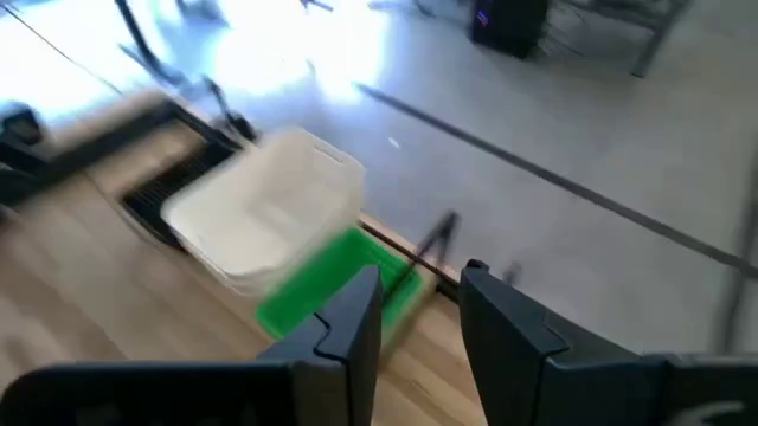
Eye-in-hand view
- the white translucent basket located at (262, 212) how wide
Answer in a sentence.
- The white translucent basket located at (262, 212) has a width of 210mm.
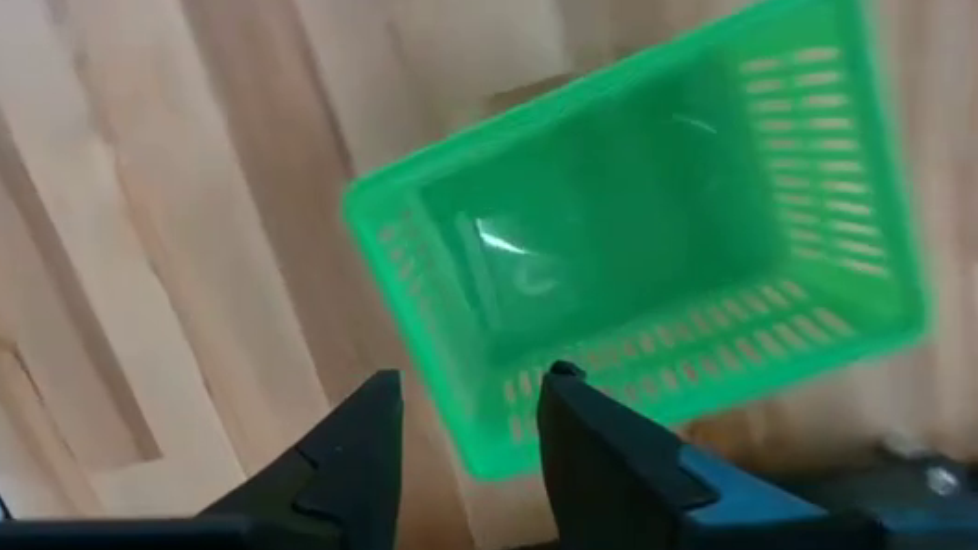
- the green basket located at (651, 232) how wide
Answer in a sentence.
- The green basket located at (651, 232) has a width of 151mm.
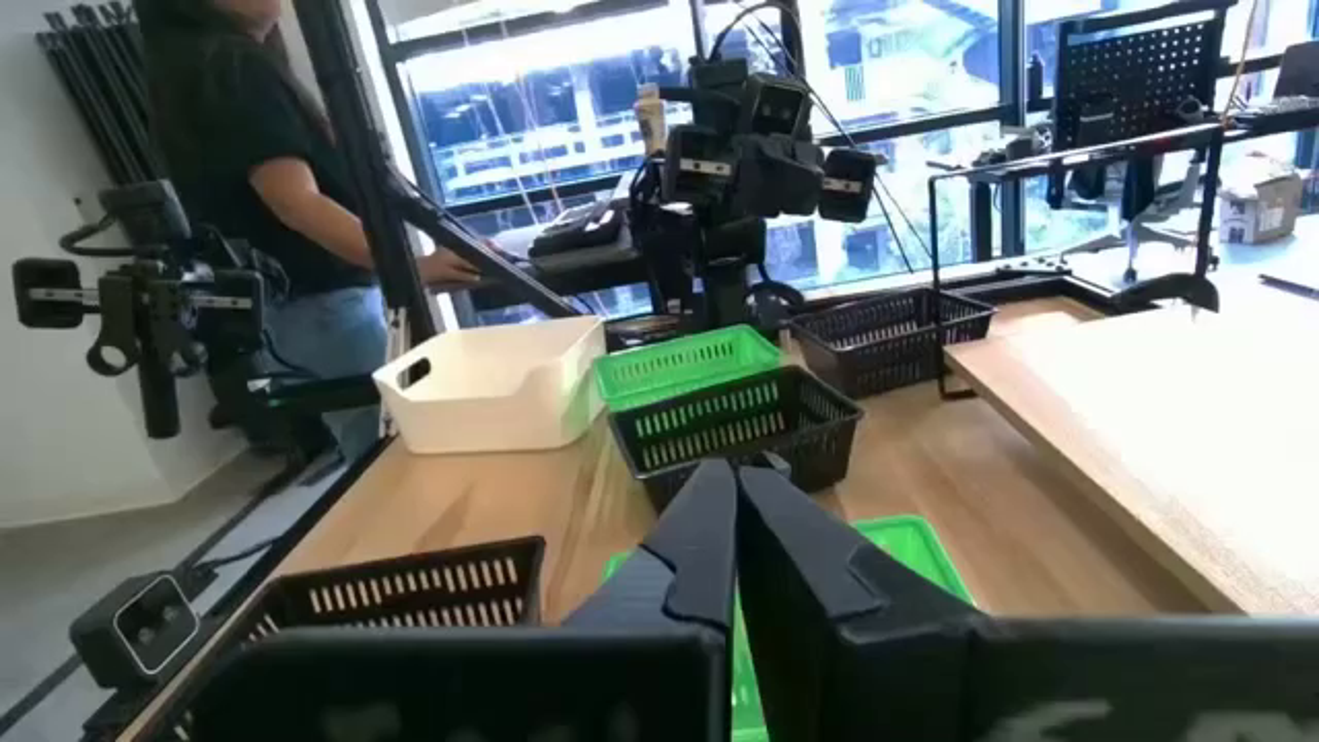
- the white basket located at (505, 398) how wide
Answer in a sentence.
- The white basket located at (505, 398) has a width of 188mm.
